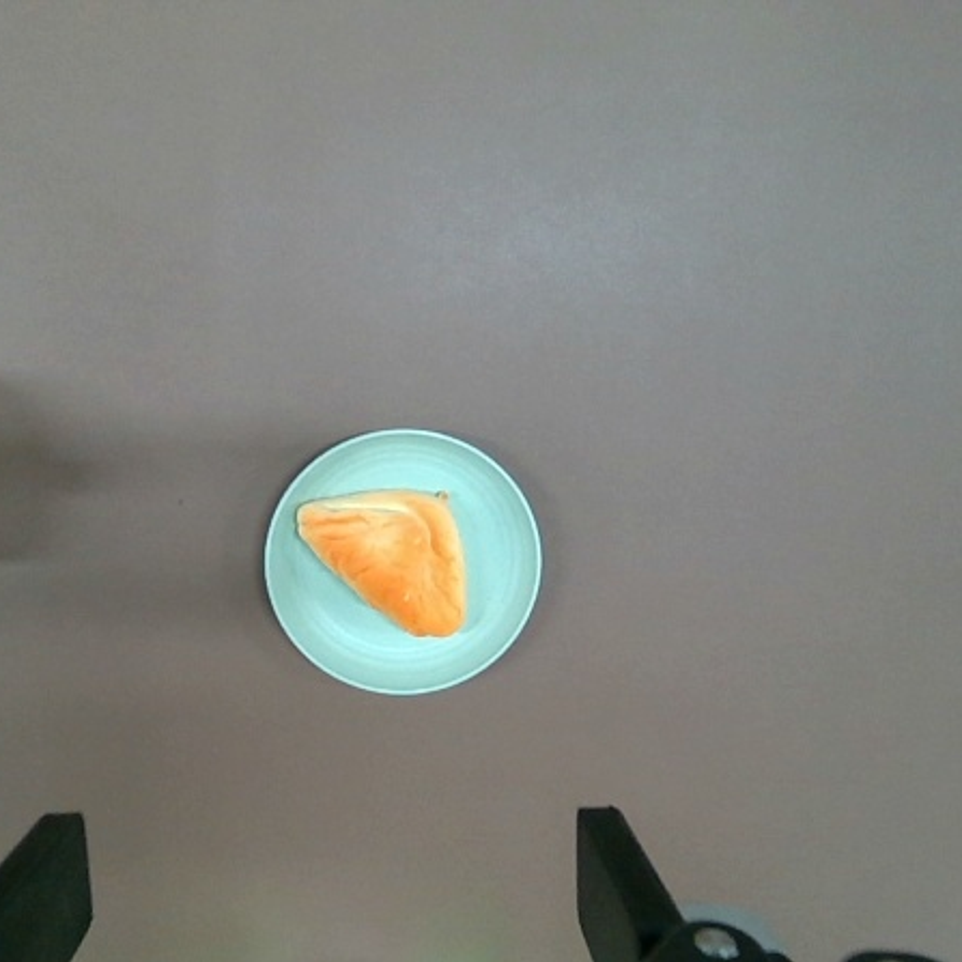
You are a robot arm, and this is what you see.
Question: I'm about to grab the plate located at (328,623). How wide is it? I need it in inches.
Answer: That'd be about 7.9 inches.

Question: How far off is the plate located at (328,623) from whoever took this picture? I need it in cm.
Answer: The depth is 61.9 centimeters.

